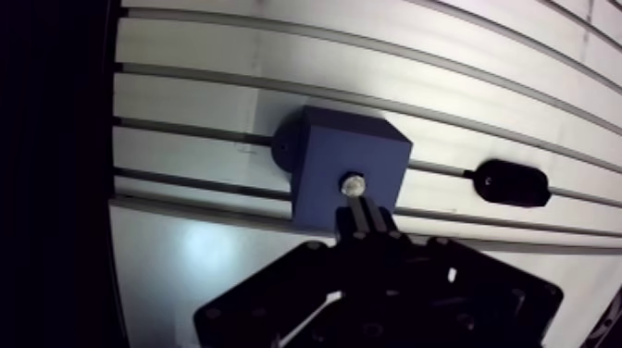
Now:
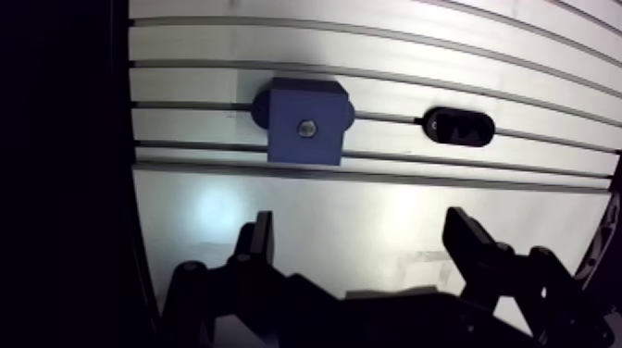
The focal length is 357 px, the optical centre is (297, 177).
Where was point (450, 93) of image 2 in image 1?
[507, 144]
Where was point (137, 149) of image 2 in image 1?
[117, 179]
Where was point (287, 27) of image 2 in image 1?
[329, 41]
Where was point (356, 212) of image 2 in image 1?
hidden
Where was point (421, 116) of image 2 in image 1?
[474, 168]
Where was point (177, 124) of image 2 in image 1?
[171, 153]
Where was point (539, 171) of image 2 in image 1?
[577, 233]
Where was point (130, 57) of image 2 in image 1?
[118, 58]
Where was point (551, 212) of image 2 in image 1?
[582, 275]
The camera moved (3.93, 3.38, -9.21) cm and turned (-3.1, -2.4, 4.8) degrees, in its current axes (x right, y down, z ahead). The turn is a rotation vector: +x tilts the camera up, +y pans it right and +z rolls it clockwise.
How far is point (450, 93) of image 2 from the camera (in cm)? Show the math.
Same point in image 1: (507, 144)
Lens distortion: too large to triangulate
Depth by eye ≈ 40.1 cm
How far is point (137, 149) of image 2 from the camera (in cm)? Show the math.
Same point in image 1: (117, 179)
Lens distortion: too large to triangulate
Depth by eye ≈ 41.4 cm
